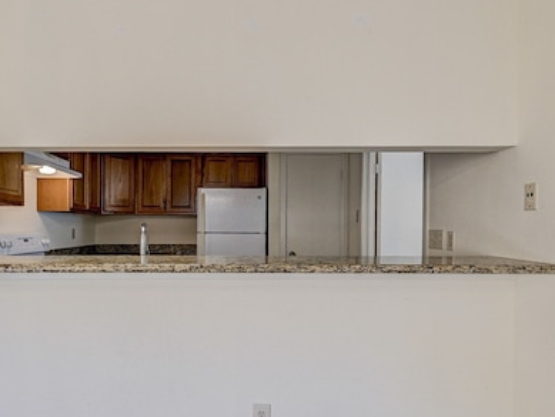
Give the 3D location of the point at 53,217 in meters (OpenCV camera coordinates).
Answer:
(-1.98, 0.08, 3.82)

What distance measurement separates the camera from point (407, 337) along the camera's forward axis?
6.45ft

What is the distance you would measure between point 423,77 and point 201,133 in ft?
3.11

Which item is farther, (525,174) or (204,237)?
(204,237)

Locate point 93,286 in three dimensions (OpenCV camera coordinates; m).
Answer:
(-0.79, 0.33, 1.85)

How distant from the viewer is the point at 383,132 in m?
1.96

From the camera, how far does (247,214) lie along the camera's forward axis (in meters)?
4.12

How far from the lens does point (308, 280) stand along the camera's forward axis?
6.34ft

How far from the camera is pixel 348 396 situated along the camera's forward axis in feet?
6.34

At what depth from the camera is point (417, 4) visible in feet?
6.52

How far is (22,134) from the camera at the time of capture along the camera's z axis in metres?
1.82

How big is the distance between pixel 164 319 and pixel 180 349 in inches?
5.8

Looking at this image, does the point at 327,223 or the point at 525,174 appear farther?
the point at 327,223

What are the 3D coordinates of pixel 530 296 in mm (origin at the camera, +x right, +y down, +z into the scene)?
(1014, 360, 1906)

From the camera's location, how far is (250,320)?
1917mm

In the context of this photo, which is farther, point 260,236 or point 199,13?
point 260,236

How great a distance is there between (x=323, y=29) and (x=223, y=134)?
600 millimetres

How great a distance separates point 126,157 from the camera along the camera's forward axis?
4417 millimetres

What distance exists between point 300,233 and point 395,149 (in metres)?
2.10

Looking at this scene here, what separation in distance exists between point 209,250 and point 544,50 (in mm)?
2965

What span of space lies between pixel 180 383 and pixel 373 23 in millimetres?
1721
